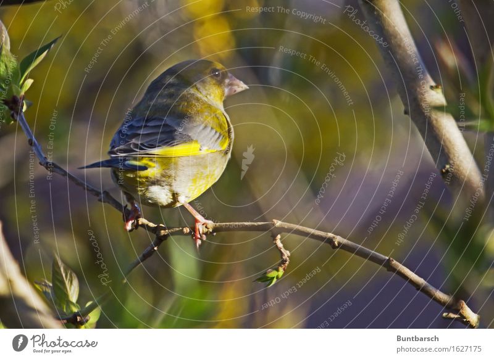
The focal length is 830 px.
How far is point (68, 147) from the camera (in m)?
0.514
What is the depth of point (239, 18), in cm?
50.5
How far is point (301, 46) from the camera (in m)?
0.509
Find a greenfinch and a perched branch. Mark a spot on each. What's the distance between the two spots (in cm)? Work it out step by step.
Greenfinch: at (174, 139), depth ≈ 45.9 cm
Perched branch: at (267, 229), depth ≈ 43.8 cm
Gap across the image ≈ 7.0 cm
Depth gap = 45.9 − 43.8 = 2.1 cm
Distance = √(gap across the image² + depth gap²) = √(7.0² + 2.1²) = 7.3 cm
